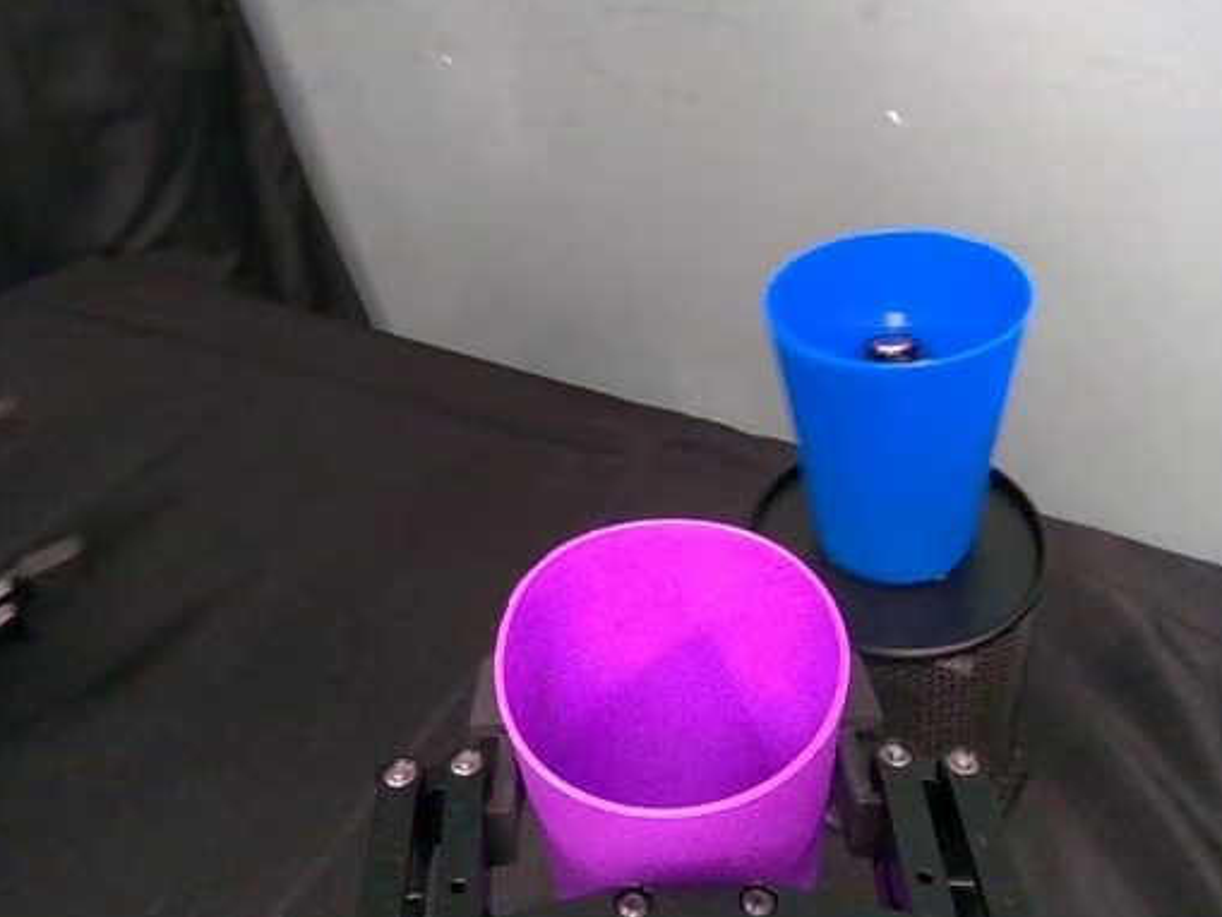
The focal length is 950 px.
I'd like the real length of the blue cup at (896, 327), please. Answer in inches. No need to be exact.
4 inches
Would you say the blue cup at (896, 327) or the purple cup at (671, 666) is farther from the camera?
the blue cup
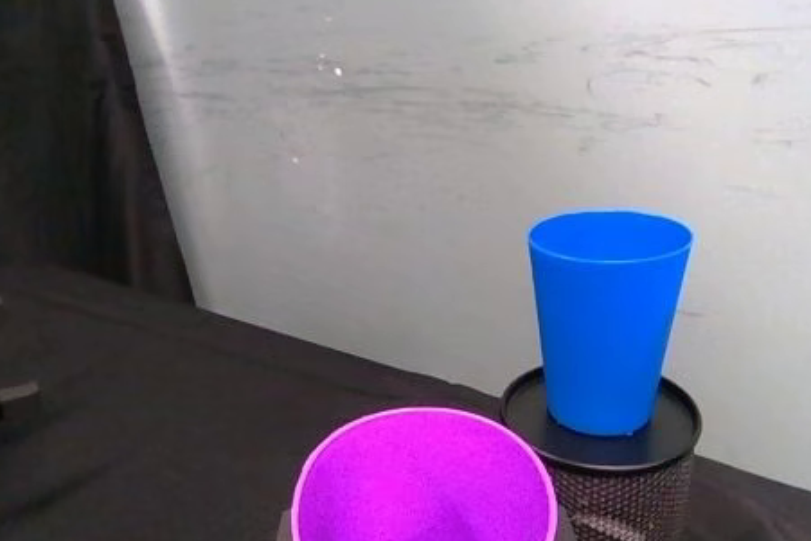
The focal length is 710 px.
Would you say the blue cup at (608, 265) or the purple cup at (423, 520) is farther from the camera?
the blue cup
